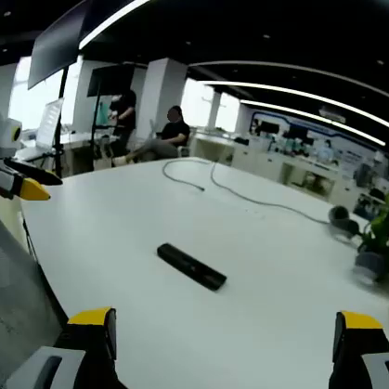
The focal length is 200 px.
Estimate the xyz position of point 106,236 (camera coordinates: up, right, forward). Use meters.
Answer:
(-0.090, -0.207, 0.415)

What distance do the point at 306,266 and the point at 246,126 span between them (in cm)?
601.8

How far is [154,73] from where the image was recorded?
3449 millimetres

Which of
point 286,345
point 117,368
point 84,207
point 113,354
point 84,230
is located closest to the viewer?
point 113,354

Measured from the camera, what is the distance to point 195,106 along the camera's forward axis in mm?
5132

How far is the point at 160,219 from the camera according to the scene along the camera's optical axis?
0.520 m

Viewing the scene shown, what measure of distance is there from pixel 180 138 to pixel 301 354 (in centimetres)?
255.5

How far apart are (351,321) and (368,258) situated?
43.8cm

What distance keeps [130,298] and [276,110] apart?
6.294m

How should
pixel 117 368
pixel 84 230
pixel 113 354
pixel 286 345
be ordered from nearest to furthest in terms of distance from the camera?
pixel 113 354 → pixel 117 368 → pixel 286 345 → pixel 84 230

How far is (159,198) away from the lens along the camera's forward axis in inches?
25.75

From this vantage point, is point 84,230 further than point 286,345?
Yes

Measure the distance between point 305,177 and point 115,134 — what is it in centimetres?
396.5

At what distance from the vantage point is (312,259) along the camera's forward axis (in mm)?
419

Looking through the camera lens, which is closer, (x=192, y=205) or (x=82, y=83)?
(x=192, y=205)

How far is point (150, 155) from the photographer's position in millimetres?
2386

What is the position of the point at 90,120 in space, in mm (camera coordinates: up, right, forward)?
(1674, -2330, 3687)

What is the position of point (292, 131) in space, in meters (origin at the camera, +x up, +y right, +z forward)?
(1.888, 2.697, 4.906)

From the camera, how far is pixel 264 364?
17.4cm

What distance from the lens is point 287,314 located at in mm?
259

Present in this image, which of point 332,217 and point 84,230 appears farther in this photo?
point 332,217

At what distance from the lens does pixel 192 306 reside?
271 mm

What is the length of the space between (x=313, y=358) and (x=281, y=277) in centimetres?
19.6
